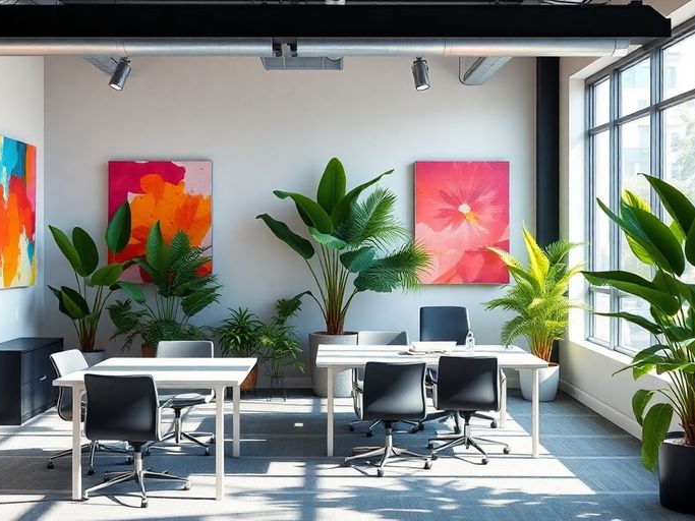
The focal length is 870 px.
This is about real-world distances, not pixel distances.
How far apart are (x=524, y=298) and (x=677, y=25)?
294 cm

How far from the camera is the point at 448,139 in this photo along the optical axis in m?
9.68

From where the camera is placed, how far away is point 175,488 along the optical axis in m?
5.58

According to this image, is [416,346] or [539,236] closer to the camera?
[416,346]

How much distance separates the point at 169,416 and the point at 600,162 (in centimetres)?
490

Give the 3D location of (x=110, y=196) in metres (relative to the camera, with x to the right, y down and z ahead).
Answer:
(-2.60, -0.70, 9.50)

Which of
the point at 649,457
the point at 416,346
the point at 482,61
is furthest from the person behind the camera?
the point at 482,61

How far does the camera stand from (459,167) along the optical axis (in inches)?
378

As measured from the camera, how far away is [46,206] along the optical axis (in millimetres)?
9550

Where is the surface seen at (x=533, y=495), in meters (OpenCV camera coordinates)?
(1.17, 1.48, 5.52)

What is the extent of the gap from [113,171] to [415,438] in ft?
15.1

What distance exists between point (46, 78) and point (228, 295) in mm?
3121

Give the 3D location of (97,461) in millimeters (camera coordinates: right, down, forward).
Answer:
(-1815, 1457, 6293)

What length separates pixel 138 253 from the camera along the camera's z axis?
31.1ft

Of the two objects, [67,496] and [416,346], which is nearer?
[67,496]

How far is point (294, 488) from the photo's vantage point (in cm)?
561

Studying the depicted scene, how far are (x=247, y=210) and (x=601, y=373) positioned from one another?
4094 millimetres

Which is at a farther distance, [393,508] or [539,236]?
[539,236]

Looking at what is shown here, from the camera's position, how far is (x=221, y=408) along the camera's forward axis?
17.7 feet

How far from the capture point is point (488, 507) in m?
5.26

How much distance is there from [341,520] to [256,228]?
510 cm

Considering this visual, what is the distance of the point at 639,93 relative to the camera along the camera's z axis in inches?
309

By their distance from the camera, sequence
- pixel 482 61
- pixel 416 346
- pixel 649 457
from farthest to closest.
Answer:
1. pixel 482 61
2. pixel 416 346
3. pixel 649 457
